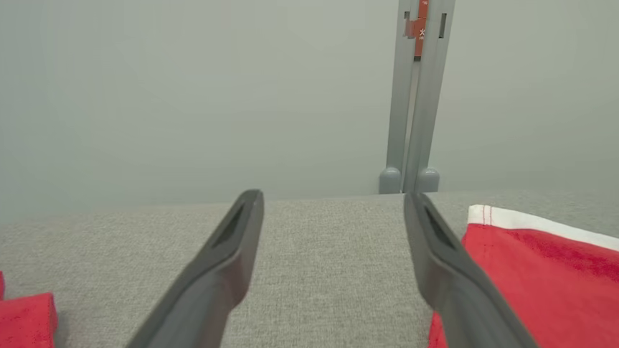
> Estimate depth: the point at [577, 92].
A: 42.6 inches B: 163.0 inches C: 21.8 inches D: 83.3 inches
C
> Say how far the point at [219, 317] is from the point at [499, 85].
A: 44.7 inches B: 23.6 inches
B
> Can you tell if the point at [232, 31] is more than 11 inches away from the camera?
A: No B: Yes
B
